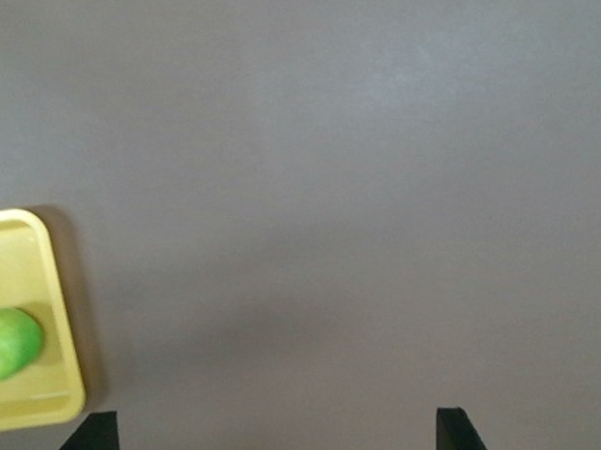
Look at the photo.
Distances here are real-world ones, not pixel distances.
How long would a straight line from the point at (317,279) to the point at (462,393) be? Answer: about 22.8 centimetres
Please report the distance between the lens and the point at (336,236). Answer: about 63.3 centimetres
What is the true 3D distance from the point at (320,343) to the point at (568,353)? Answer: about 29.9 centimetres
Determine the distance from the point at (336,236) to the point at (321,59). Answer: about 20.2 centimetres
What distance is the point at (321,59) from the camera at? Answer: about 60.3 centimetres
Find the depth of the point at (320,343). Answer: about 65.5 centimetres
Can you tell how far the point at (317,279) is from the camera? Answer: about 64.3 centimetres
